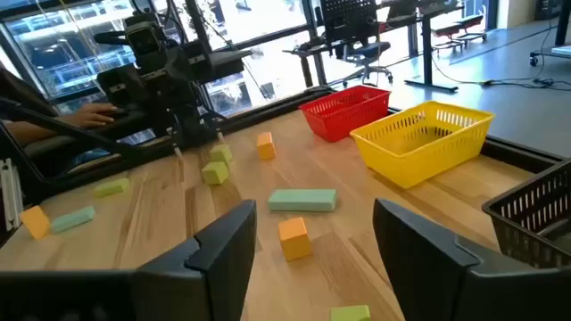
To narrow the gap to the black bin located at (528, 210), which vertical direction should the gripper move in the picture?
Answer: Down
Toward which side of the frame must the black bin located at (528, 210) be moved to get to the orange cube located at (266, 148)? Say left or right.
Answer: Left
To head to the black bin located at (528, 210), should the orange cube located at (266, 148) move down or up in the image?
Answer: Down
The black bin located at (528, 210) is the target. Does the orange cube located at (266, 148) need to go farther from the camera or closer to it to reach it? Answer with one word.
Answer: Closer
